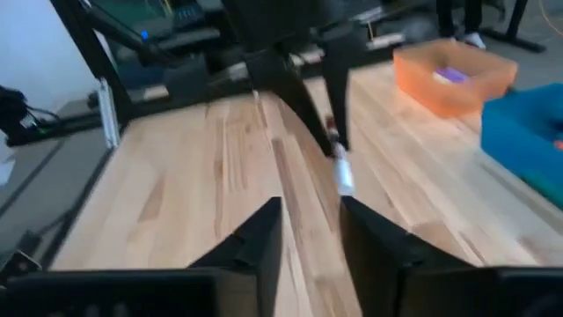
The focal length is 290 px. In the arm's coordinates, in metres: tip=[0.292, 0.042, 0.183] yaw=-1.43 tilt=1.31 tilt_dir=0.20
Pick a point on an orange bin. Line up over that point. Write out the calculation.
Orange bin: pixel (452, 99)
Where the gripper would land: below the image
Offset right in the image ≈ 0.229 m
Offset up in the image ≈ 0.351 m
Image right, in the arm's axes = (cos(yaw), sin(yaw)) = (cos(-1.43), sin(-1.43)) = (0.140, -0.990)
Image up, in the arm's axes = (-sin(yaw), cos(yaw)) = (0.990, 0.140)
Move = offset right · image right + offset up · image up = 0.229 · (0.140, -0.990) + 0.351 · (0.990, 0.140) = (0.380, -0.178) m
Goal = tip + move = (0.292, 0.042) + (0.380, -0.178) = (0.672, -0.136) m
Length of the move = √(0.380² + (-0.178)²) = 0.420 m
Lined up to begin with (within 0.02 m)? 0.420 ≥ 0.02, so no
